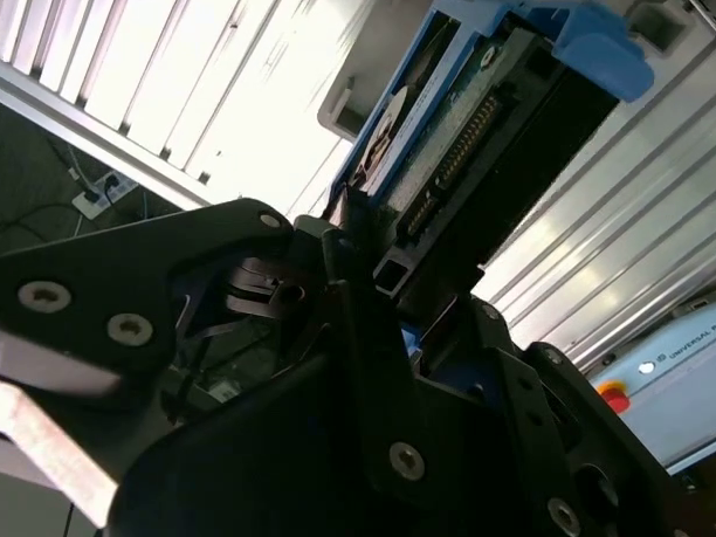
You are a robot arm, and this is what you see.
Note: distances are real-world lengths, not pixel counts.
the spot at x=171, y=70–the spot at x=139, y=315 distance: 0.380m.
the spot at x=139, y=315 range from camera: 0.074m.
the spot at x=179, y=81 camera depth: 0.392m.
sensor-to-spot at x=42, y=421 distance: 0.064m.
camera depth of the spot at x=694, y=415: 0.546m.
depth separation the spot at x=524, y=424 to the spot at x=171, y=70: 0.301m.
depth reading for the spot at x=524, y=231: 0.459m.
